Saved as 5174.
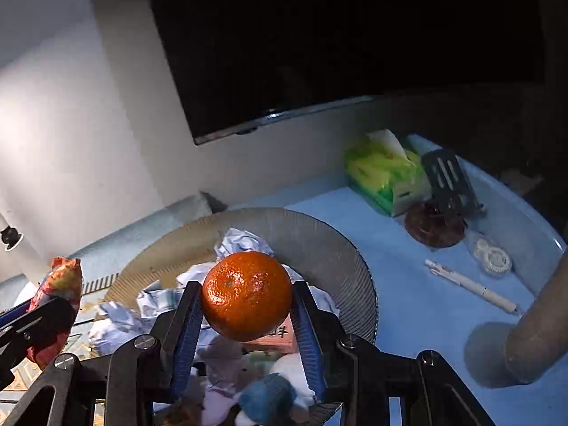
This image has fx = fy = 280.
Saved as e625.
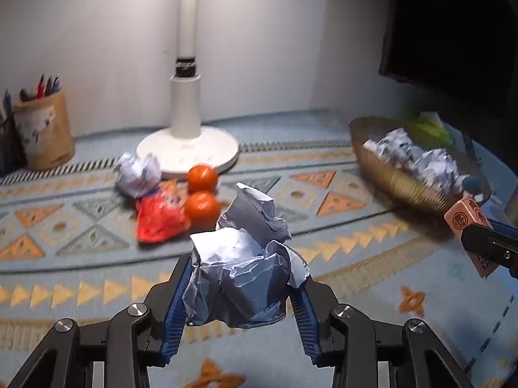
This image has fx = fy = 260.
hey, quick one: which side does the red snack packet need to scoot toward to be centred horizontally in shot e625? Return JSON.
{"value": "right"}
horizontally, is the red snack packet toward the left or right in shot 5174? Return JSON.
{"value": "left"}
